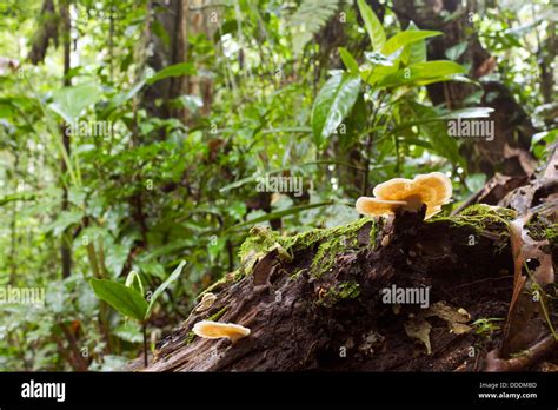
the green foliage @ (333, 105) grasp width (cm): 4.8
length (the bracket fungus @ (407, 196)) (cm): 9.7
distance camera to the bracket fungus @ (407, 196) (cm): 74.4
